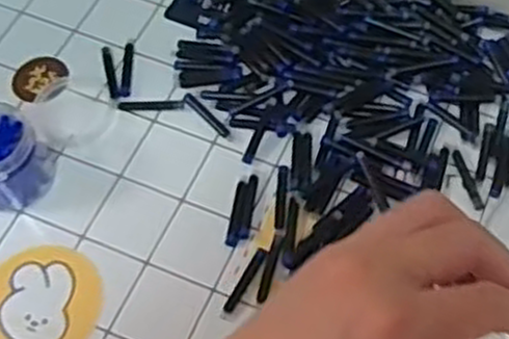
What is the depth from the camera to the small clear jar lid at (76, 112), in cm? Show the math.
Edge pixels: (44, 142), (106, 94)
True size across the view ≈ 5.7 cm
Apparent size = sqrt((106 - 44)^2 + (142 - 94)^2) = 78 px
Focal length ≈ 810 px
Distance = focal length * true size / apparent size = 810 * 5.7 / 78 = 59.2 cm
